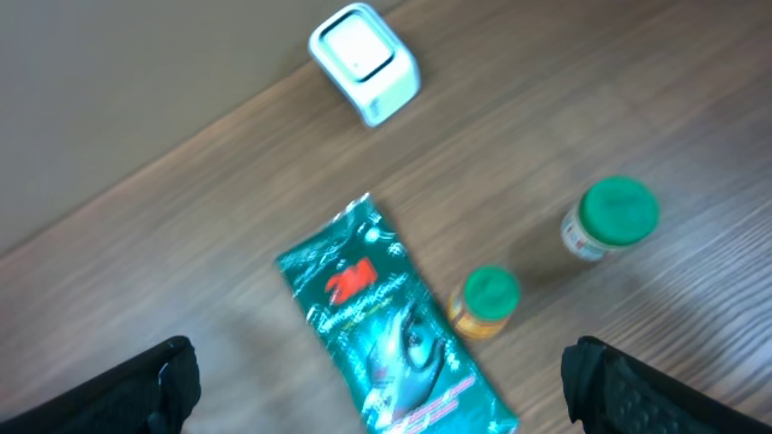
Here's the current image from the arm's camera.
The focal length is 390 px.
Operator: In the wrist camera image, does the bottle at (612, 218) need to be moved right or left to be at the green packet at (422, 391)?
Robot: left
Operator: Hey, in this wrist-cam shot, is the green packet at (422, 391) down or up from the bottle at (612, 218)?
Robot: down
